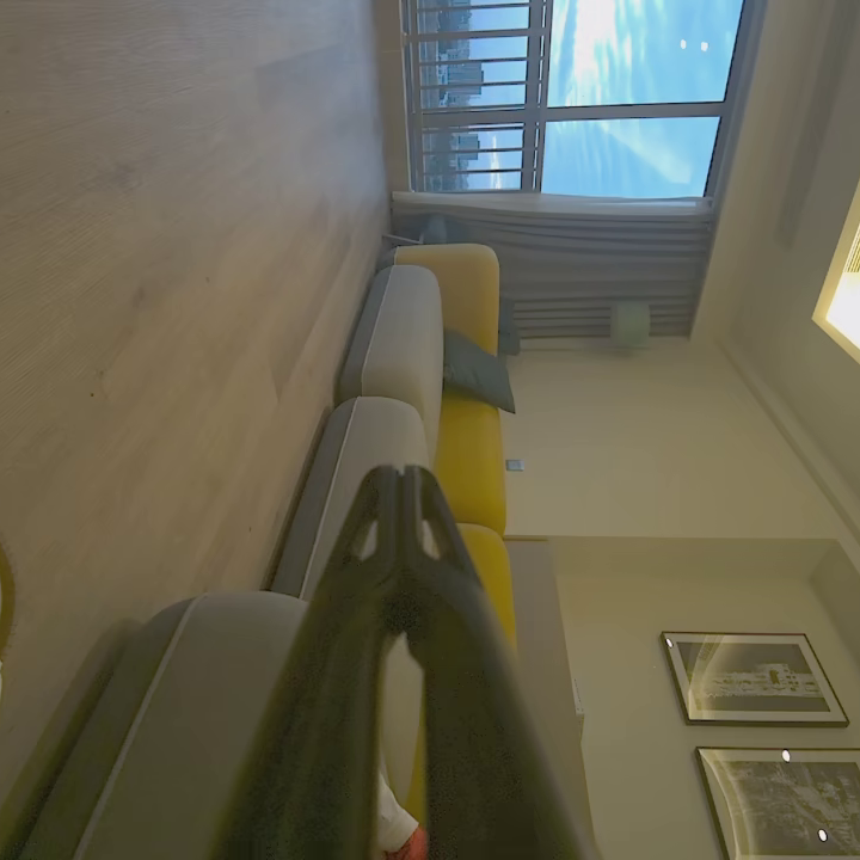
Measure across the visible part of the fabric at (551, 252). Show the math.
Actual span: about 92.4 cm
Edge pixels: (549, 335), (554, 196)
Span in pixels = sqrt((554 - 549)^2 + (335 - 196)^2) = 139 px
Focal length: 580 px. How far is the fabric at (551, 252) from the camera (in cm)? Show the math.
Distance from the camera = focal length * actual span / span in pixels = 580 * 92.4 / 139 = 385.6 cm
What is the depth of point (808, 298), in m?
3.402
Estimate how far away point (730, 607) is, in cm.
269.9
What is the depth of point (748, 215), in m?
3.671
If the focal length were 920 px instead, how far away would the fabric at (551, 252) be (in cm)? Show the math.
Distance from the camera = focal length * actual span / span in pixels = 920 * 92.4 / 139 = 611.6 cm
